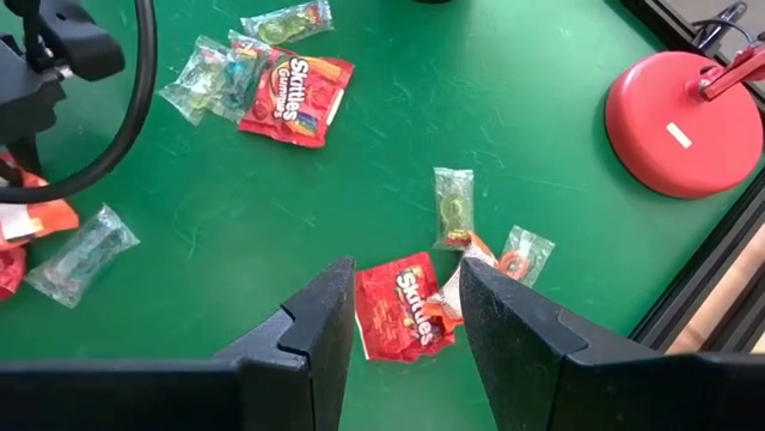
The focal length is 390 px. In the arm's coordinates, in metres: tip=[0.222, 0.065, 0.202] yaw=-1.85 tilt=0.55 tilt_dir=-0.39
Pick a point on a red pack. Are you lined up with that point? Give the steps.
Red pack: pixel (402, 334)
Where the gripper would land: (376, 284)
Error right in the image ≈ 0.021 m
Error up in the image ≈ -0.039 m
Image right, in the arm's axes = (cos(yaw), sin(yaw)) = (cos(-1.85), sin(-1.85)) = (-0.276, -0.961)
Image up, in the arm's axes = (-sin(yaw), cos(yaw)) = (0.961, -0.276)
Move = error right × image right + error up × image up = 0.021 × (-0.276, -0.961) + (-0.039) × (0.961, -0.276) = (-0.043, -0.009) m
Target = tip + move = (0.222, 0.065) + (-0.043, -0.009) = (0.179, 0.056) m
Length of the move = √((-0.043)² + (-0.009)²) = 0.044 m
Lined up (within 0.02 m)? 0.044 ≥ 0.02, so no
